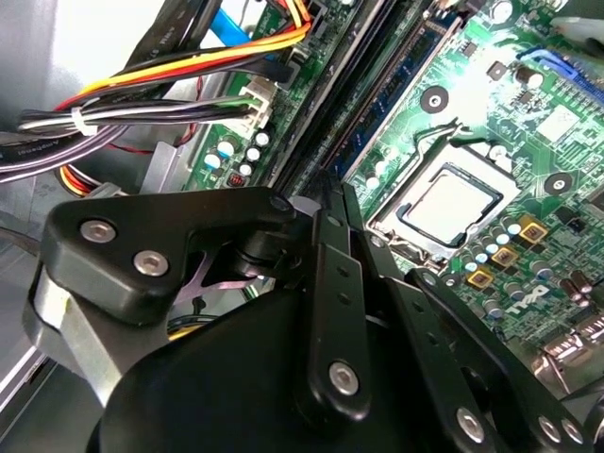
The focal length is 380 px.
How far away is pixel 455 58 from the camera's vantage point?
5.91 inches

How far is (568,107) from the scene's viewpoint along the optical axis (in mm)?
156

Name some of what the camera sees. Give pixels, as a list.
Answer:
- cables [169,105]

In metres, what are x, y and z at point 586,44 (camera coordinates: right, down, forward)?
(0.090, -0.056, 0.117)

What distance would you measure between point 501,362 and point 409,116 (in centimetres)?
10.7

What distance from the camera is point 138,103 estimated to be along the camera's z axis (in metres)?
0.12

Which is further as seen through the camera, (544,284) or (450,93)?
(544,284)

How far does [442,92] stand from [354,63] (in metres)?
0.04

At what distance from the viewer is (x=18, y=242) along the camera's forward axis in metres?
0.14

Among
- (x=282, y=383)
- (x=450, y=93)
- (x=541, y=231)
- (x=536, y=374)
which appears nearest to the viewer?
(x=282, y=383)

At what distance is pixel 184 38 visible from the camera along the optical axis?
111 mm

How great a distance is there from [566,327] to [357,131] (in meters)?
0.18

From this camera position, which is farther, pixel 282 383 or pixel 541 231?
pixel 541 231

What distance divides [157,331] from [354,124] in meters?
0.12

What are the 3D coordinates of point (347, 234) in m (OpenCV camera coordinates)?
(0.015, 0.004, 0.122)

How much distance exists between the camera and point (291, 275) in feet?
0.37

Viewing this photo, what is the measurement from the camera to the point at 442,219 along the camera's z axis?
0.19 meters

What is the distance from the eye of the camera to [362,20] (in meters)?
0.14
